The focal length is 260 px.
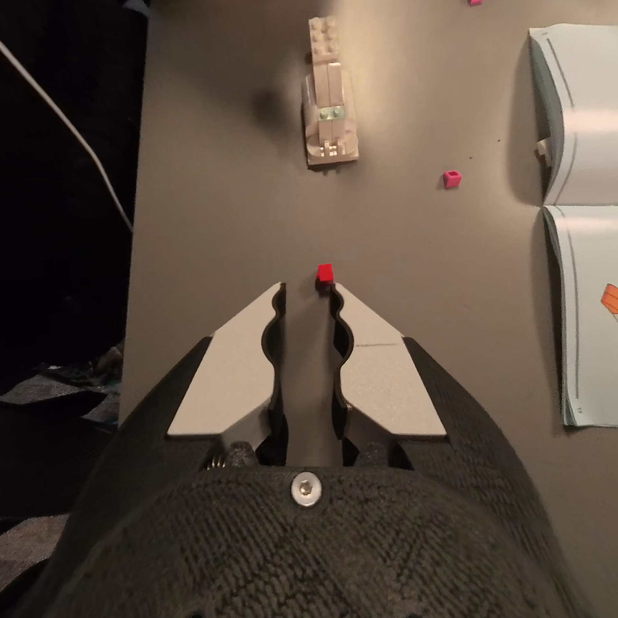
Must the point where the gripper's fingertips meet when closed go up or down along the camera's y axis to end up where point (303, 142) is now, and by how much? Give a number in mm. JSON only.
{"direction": "up", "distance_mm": 96}

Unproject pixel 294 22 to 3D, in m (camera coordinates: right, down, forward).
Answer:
(-0.010, -0.200, 0.181)

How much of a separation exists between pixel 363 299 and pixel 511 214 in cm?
10.5

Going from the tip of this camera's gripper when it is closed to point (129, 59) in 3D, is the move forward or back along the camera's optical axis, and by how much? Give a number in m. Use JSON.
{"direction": "forward", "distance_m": 0.028}

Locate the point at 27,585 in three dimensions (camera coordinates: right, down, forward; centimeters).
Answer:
(-43.5, 42.7, 40.0)

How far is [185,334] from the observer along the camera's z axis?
158 millimetres

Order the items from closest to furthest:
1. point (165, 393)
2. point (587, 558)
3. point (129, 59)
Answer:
point (165, 393)
point (587, 558)
point (129, 59)

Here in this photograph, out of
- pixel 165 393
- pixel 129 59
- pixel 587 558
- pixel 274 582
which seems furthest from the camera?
pixel 129 59

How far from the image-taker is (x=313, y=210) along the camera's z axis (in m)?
0.164

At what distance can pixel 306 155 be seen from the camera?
0.169m

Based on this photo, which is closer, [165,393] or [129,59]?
[165,393]

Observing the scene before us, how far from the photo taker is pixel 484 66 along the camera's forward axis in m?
0.170

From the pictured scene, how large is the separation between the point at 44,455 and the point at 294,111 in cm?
33.9

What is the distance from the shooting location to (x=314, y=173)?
167 mm

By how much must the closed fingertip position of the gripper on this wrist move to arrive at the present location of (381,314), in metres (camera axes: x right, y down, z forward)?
(0.043, 0.017, 0.001)

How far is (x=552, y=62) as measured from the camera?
0.157 metres

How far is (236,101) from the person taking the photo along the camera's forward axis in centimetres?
17.6

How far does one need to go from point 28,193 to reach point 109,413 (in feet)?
2.489

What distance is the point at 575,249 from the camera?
0.476 ft

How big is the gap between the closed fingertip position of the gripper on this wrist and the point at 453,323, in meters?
0.087

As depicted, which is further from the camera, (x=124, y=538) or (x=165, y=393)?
(x=165, y=393)

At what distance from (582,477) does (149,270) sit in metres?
0.273

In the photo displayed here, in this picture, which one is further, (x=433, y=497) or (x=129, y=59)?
(x=129, y=59)

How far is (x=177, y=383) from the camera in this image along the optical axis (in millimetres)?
77

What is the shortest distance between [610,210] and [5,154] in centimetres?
32.9

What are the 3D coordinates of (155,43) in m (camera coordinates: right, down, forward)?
(-0.109, -0.188, 0.184)

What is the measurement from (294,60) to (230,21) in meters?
0.057
